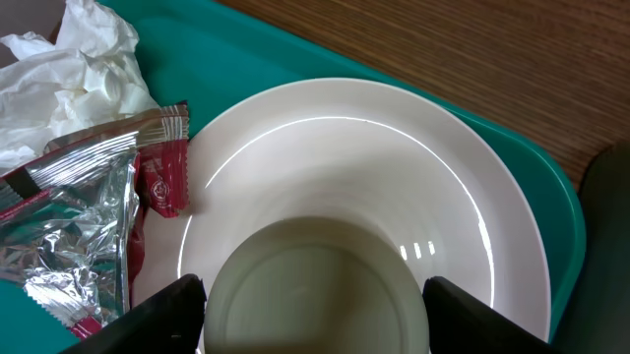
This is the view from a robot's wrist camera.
farther from camera: the point at (60, 161) or the point at (527, 93)? Reply in plain English.

I think the point at (527, 93).

So how far away from us is the point at (312, 74) in this picture, in inches? Reply in plain English.

Somewhere near 7.3 inches.

How far from the camera would you say the point at (448, 101) is, in inches? Reply in plain English.

About 7.1 inches.

the depth at the point at (574, 163), in inches? Reply in plain English.

Close to 6.6 inches.

I'd like to know the distance between the point at (60, 161) and the point at (30, 169). (in inches) Reply in plain English.

Approximately 0.5 inches.

